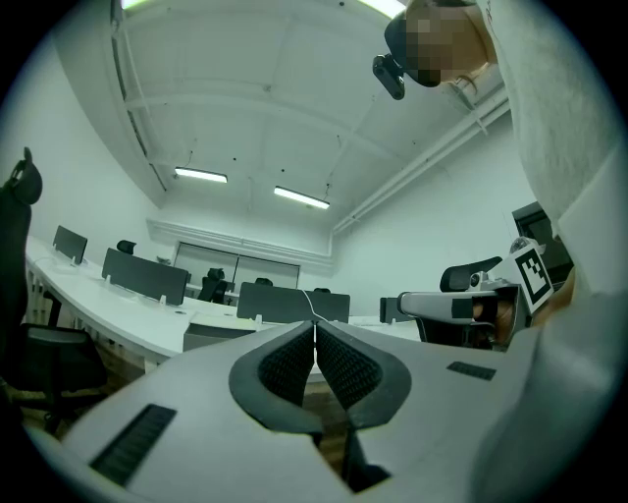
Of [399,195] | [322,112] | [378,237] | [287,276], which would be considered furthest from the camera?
[287,276]

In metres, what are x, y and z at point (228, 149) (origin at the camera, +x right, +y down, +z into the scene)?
(-1.719, -2.012, 2.376)

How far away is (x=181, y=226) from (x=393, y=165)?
4730 millimetres

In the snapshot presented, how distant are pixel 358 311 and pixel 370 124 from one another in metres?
3.491

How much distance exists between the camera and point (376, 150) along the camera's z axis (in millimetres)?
2198

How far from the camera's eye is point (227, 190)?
3.412m

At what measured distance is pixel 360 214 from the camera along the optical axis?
340.3 cm

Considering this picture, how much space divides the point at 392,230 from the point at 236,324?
2.905 meters

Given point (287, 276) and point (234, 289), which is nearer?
point (234, 289)

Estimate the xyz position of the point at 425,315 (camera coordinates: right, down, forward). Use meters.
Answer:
(0.118, 0.070, 0.128)

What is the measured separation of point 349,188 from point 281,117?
202.0cm

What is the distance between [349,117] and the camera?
174.9cm

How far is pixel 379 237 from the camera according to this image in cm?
295.3

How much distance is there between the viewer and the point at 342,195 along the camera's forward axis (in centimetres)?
344.4

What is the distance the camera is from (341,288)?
12.437ft

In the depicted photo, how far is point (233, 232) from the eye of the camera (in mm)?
3645

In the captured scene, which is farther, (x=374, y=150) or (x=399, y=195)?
(x=399, y=195)
